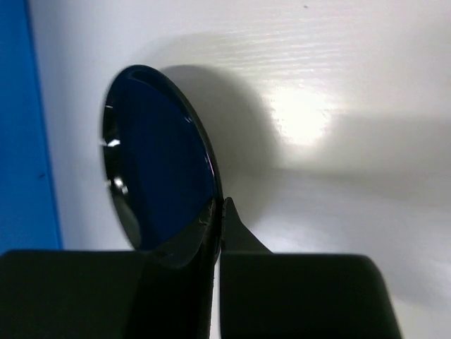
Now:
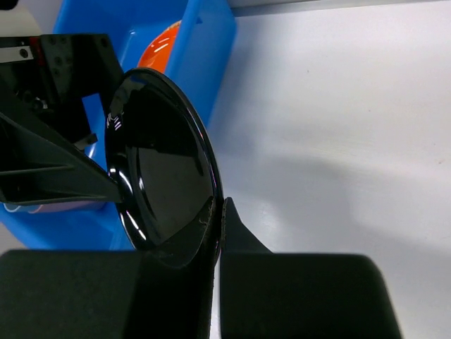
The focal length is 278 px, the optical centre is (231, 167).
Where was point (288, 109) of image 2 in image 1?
[147, 45]
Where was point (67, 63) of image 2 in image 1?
moved
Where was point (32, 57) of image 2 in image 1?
moved
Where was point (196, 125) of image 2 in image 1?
moved
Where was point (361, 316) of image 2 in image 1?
on the gripper
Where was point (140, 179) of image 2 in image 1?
moved
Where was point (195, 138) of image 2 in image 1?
moved
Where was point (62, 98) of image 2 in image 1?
moved
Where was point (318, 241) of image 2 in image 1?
hidden
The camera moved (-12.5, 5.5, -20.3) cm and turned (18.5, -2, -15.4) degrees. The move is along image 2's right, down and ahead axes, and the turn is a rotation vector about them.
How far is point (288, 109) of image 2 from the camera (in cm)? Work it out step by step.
Match in image 1: (147, 45)
Lens distortion: small
Without the rotation = (147, 45) rotated by (-18.5, 2, 15.4) degrees = (185, 127)
Parallax in x = 185 - 288 = -103 px
Pixels from centre = 185 - 231 = -46 px
Depth = (focal length × move right - pixels from centre × move ahead) / parallax = (278 × (-12.5) - (-46) × (-20.3)) / (-103) = (-3475 - 933.8) / (-103) = -4408.8 / (-103) = 42.8 cm
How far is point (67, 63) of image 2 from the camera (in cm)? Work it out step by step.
Match in image 1: it moved, so can't triangulate
Estimated depth ≈ 21.8 cm
